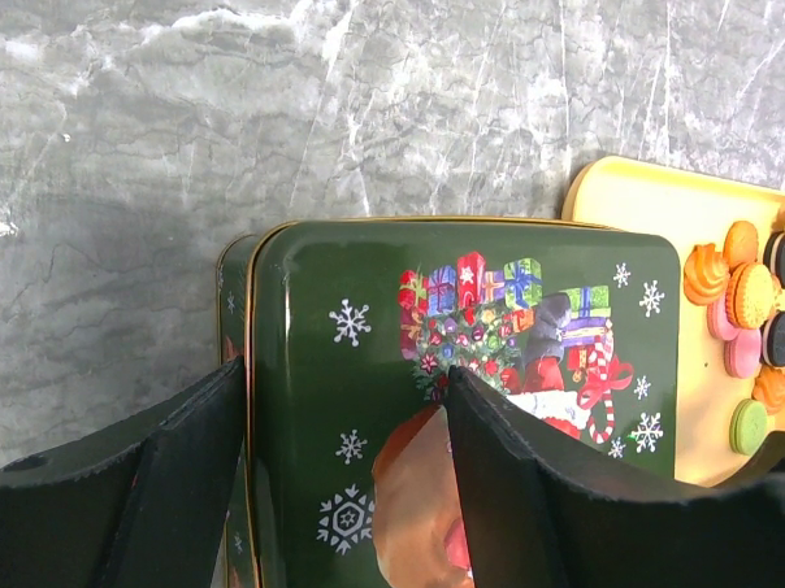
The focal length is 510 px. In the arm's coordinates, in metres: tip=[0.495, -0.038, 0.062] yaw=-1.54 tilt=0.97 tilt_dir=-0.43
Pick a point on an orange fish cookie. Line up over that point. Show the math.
Orange fish cookie: pixel (705, 266)
Where the gripper would land: (347, 375)
Offset right in the picture ≈ 0.284 m
Offset up in the picture ≈ 0.042 m
Picture right, in the arm's axes = (cos(yaw), sin(yaw)) = (cos(-1.54), sin(-1.54)) = (0.031, -1.000)
Picture up, in the arm's axes = (-sin(yaw), cos(yaw)) = (1.000, 0.031)
Move = offset right · picture right + offset up · picture up = 0.284 · (0.031, -1.000) + 0.042 · (1.000, 0.031) = (0.051, -0.283) m
Target = tip + move = (0.495, -0.038) + (0.051, -0.283) = (0.546, -0.321) m
Length of the move = √(0.051² + (-0.283)²) = 0.288 m
Lined up already (within 0.02 m)? 0.288 ≥ 0.02, so no
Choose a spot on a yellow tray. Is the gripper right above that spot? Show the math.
Yellow tray: pixel (621, 194)
Where the gripper would land: (347, 375)
Offset right in the picture ≈ 0.202 m
Offset up in the picture ≈ 0.081 m
Picture right, in the arm's axes = (cos(yaw), sin(yaw)) = (cos(-1.54), sin(-1.54)) = (0.031, -1.000)
Picture up, in the arm's axes = (-sin(yaw), cos(yaw)) = (1.000, 0.031)
Move = offset right · picture right + offset up · picture up = 0.202 · (0.031, -1.000) + 0.081 · (1.000, 0.031) = (0.087, -0.199) m
Target = tip + move = (0.495, -0.038) + (0.087, -0.199) = (0.582, -0.237) m
Length of the move = √(0.087² + (-0.199)²) = 0.217 m
Lined up (within 0.02 m)? 0.217 ≥ 0.02, so no
